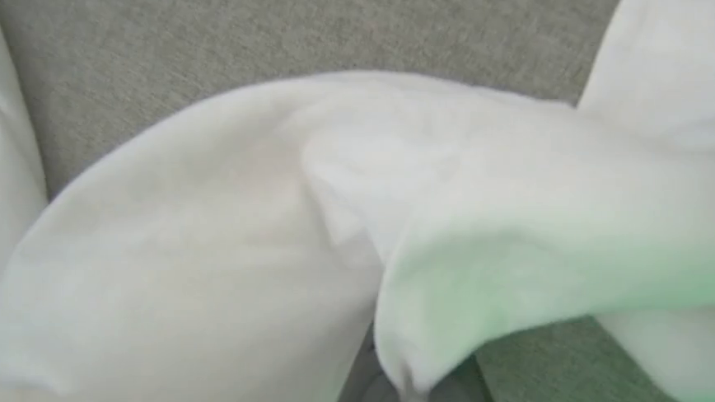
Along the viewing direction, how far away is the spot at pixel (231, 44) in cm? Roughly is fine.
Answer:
Approx. 11 cm
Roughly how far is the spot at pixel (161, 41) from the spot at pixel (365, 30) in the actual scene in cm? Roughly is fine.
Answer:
Approx. 6 cm
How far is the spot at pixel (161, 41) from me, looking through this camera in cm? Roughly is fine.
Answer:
Approx. 12 cm
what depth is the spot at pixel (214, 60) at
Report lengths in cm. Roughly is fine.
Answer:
Approx. 11 cm
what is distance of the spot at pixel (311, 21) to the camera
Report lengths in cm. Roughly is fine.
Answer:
Approx. 10 cm
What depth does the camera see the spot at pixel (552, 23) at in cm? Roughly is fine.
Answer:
Approx. 9 cm
